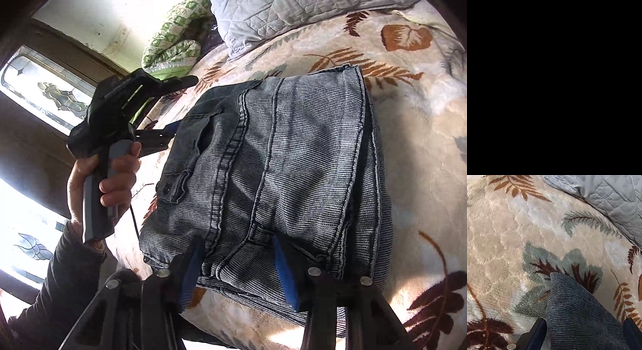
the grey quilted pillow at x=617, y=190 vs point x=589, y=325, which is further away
grey quilted pillow at x=617, y=190

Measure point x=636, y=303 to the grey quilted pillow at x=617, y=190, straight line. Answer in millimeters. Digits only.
295

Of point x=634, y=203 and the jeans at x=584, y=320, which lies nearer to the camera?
jeans at x=584, y=320

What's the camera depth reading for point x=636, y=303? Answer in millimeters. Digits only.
287

